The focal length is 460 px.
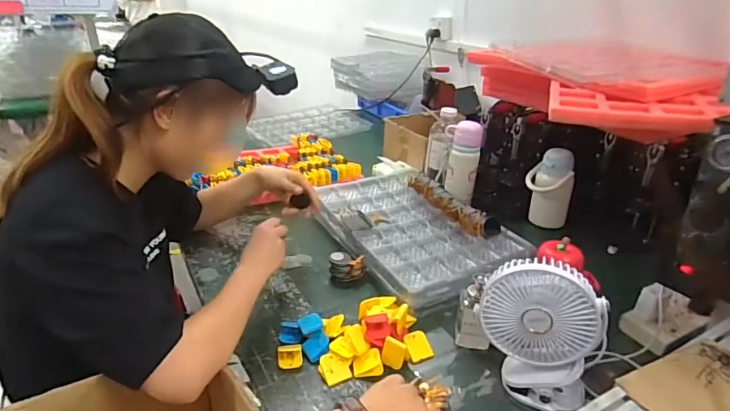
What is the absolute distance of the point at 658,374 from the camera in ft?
1.571

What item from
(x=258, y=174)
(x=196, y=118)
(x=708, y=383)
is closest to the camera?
(x=708, y=383)

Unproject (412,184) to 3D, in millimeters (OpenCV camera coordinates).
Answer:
(115, -50, 1121)

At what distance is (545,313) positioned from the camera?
1.975 ft

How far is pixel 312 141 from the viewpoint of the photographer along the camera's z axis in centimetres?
147.8

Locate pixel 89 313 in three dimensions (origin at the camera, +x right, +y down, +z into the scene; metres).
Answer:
(-0.343, 0.134, 0.572)

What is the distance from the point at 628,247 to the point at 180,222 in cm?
95.5

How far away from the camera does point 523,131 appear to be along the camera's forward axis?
1.093 m

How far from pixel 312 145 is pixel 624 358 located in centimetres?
101.4

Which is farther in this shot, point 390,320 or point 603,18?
point 603,18

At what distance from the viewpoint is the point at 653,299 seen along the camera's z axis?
0.725 m

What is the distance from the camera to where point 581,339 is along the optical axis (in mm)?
594

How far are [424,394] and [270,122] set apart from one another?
1385 millimetres

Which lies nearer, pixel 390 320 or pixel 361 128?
pixel 390 320

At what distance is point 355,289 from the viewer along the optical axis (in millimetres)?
863

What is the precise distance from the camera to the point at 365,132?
1.803 metres

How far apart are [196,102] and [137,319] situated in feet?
1.006

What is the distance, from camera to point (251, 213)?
45.20 inches

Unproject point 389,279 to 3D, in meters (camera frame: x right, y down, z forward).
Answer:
(0.043, 0.134, 0.837)

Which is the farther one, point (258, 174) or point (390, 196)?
point (390, 196)

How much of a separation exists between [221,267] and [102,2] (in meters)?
1.732

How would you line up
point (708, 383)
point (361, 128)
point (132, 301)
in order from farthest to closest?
1. point (361, 128)
2. point (132, 301)
3. point (708, 383)

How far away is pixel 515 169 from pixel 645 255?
0.334 metres
